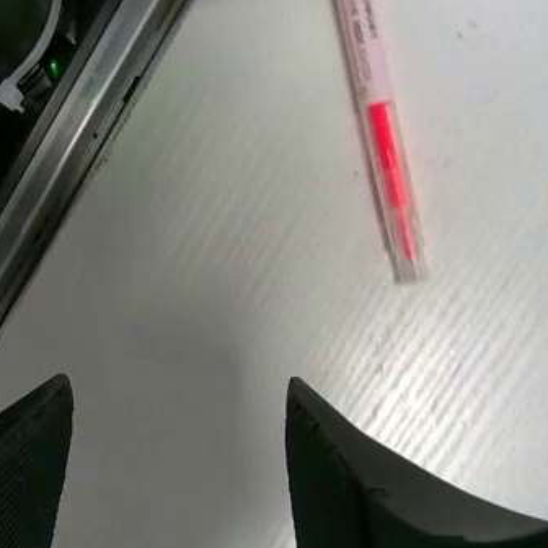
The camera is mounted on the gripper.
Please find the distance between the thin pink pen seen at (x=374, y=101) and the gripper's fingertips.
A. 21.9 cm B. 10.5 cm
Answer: B
